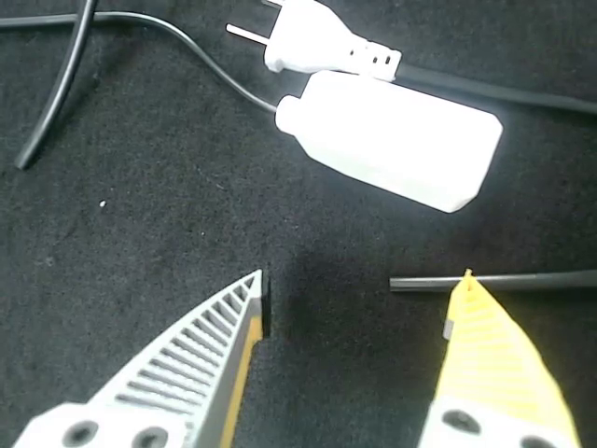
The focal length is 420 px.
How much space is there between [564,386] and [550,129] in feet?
0.28

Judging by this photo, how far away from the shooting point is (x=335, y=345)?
0.15m

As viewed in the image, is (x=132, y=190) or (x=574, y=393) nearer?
(x=574, y=393)

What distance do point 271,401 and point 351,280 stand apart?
54 mm

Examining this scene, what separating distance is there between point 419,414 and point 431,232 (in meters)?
0.06

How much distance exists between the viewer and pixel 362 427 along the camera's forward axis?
14.7cm

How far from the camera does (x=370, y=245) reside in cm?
15.3

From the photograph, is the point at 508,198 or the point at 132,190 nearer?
the point at 508,198

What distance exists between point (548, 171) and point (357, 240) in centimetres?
6.7

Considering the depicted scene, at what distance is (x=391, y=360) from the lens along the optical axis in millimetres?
147

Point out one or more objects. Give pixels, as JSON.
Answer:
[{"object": "two-prong plug", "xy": [317, 48]}, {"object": "black cloth", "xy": [141, 187]}]

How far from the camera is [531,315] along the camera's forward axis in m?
0.14

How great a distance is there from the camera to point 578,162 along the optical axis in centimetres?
13.9

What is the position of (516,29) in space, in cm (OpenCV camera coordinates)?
(7.7, -6.8, 14.9)

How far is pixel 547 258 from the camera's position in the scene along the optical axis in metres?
0.14

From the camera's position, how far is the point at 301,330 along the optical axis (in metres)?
0.16

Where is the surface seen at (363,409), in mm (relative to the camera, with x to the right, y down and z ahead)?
(23, 65, 147)
